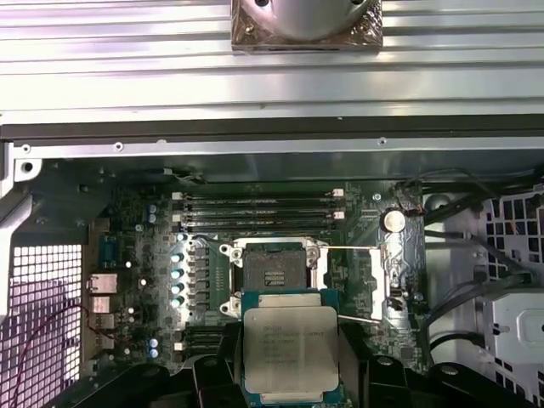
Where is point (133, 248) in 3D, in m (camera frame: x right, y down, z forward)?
(-0.130, 0.039, 0.321)

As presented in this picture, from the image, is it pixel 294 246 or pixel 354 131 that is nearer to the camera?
pixel 354 131

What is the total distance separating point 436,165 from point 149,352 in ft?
0.98

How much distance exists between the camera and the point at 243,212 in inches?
12.65

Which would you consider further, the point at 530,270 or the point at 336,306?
the point at 530,270

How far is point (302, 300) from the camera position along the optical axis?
6.21 inches

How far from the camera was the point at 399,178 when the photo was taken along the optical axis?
318 mm

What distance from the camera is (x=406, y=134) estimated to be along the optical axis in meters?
0.18

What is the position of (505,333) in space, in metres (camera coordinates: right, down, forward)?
(0.164, 0.088, 0.232)

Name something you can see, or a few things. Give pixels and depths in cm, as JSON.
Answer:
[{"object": "cpu", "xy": [291, 347], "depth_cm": 15.2}, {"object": "motherboard", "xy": [135, 254], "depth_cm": 32.1}]

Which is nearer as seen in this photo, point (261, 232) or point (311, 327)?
point (311, 327)

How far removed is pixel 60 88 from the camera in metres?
0.35

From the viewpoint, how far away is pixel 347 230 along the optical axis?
320 millimetres

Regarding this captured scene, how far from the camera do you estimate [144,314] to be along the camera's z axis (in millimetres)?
311

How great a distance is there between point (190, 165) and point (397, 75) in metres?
0.24

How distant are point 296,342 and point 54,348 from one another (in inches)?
7.92

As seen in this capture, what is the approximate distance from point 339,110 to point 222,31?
151 mm

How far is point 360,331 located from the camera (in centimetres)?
14.2
